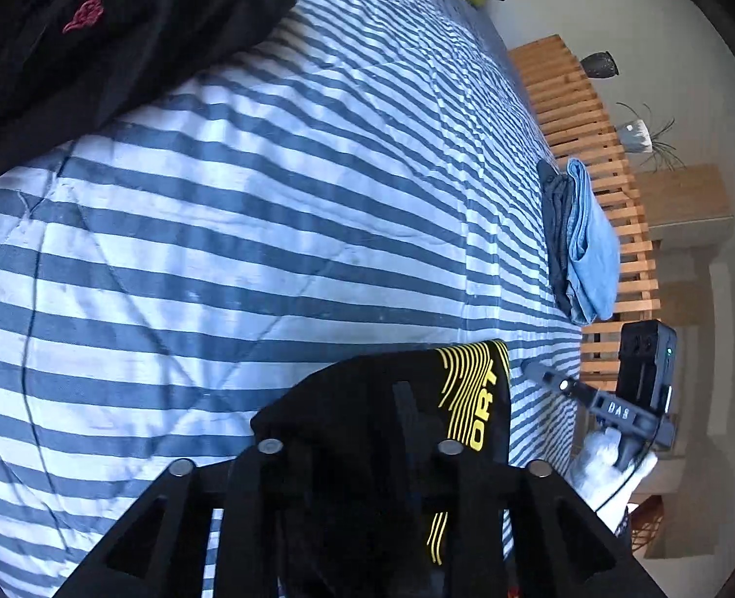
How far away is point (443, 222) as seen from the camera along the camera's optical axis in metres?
0.22

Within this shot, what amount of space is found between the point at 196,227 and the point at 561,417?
691 mm

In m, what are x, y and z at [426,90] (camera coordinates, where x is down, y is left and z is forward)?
(-0.204, -0.059, 0.239)

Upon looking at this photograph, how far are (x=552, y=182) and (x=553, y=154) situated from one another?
0.49 metres

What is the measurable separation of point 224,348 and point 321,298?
0.178ft

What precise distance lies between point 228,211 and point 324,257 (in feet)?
0.17

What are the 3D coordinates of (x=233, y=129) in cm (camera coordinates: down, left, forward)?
(-8.1, 6.3, 11.7)

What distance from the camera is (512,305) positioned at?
0.31m

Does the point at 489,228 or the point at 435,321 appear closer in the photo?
the point at 435,321

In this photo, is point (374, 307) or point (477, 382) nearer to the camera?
point (374, 307)

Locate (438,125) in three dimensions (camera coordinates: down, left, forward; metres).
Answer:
(-0.163, -0.067, 0.244)

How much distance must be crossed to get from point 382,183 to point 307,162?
2.17 inches

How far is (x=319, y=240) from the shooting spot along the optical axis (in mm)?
148

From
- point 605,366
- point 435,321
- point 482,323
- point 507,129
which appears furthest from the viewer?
point 605,366

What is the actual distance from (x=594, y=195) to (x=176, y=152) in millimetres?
1025

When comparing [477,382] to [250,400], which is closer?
[250,400]

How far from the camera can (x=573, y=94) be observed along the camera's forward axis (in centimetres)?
71.3

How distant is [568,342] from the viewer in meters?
0.55

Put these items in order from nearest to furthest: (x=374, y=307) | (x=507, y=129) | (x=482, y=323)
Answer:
(x=374, y=307) < (x=482, y=323) < (x=507, y=129)

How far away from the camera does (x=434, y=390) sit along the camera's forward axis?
0.580ft

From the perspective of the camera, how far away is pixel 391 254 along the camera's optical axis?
0.599 feet

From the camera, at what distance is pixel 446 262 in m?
0.22

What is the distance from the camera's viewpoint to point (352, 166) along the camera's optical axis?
6.53 inches
